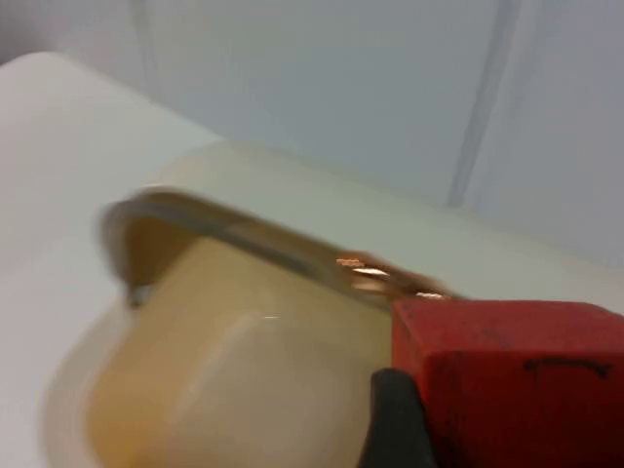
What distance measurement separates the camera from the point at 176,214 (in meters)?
0.303

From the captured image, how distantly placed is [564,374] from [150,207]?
0.804 ft

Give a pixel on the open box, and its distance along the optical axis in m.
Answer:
[214, 381], 0.503 m

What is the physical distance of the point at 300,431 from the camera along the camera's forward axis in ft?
1.564

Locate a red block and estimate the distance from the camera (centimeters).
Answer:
(517, 375), 10.2 centimeters

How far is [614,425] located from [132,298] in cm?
32.1

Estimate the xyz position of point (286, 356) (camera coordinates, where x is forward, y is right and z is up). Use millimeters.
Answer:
(523, -22, -93)

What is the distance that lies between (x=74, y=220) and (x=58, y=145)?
0.133 m

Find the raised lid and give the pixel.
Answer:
[245,228]

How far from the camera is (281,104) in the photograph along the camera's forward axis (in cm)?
64.1

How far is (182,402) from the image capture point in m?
0.487

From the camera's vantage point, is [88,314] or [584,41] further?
[88,314]

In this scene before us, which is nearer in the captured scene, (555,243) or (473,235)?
(555,243)

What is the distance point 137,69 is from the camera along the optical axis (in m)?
0.753

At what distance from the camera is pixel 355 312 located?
0.506 metres

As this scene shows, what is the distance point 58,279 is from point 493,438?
53.9cm

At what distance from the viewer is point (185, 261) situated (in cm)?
42.3

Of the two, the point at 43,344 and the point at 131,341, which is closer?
the point at 131,341

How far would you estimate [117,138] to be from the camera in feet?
2.365

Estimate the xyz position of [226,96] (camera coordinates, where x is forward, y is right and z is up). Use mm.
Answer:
(685, -97, 178)
